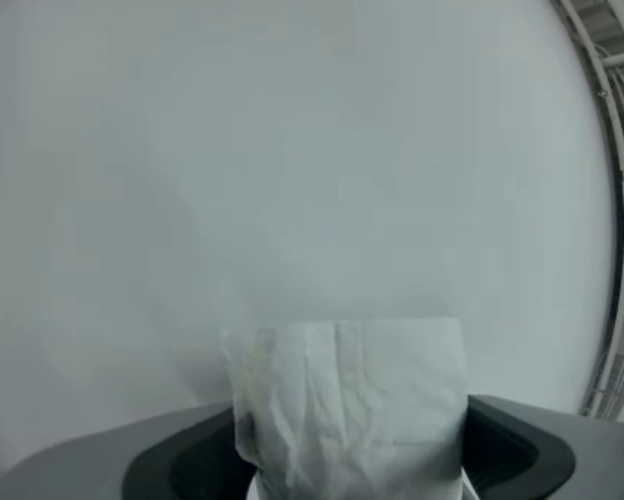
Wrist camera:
I need to know which of the surface at (x=209, y=310) and the surface at (x=535, y=252) is farther from the camera.
=> My answer is the surface at (x=535, y=252).
Depth reading at the surface at (x=375, y=162)?
=> The camera is 226 millimetres from the surface at (x=375, y=162).
Which is at a greater distance from the camera, the surface at (x=386, y=291) or the surface at (x=218, y=339)?
=> The surface at (x=386, y=291) sits farther back.
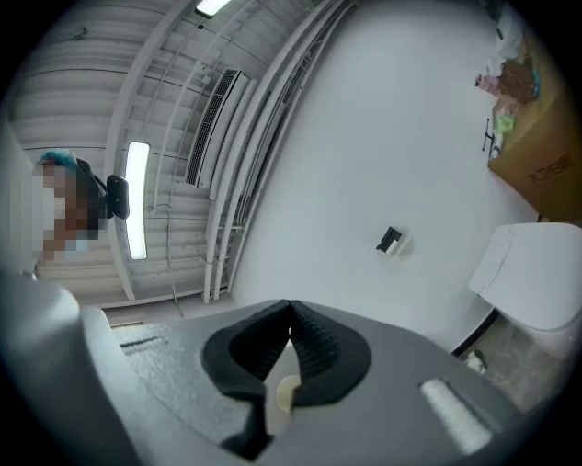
I need to know which of the surface at (x=267, y=196) and the surface at (x=360, y=108) is farther from the camera.
=> My answer is the surface at (x=267, y=196).
Depth reading at the surface at (x=392, y=274)?
=> The camera is 836 millimetres from the surface at (x=392, y=274).
Which is at a greater distance from the camera, the surface at (x=398, y=241) or the surface at (x=343, y=121)?
=> The surface at (x=343, y=121) sits farther back.
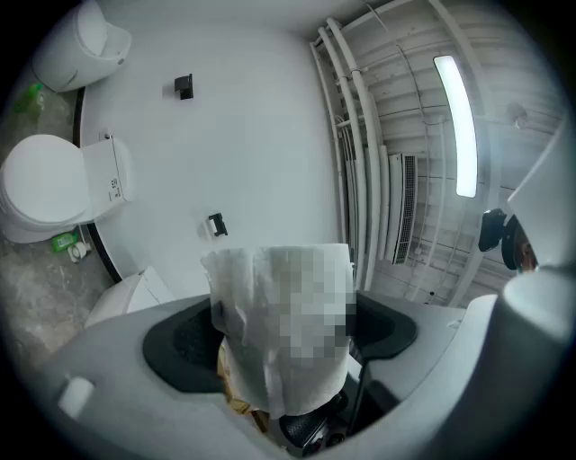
I need to know which of the surface at (x=191, y=171) and the surface at (x=235, y=176) is farther from the camera.
=> My answer is the surface at (x=235, y=176).
Depth reading at the surface at (x=210, y=134)?
=> The camera is 822 millimetres from the surface at (x=210, y=134).
Which is at a greater distance from the camera, the surface at (x=231, y=301) or the surface at (x=337, y=217)?
=> The surface at (x=337, y=217) sits farther back.
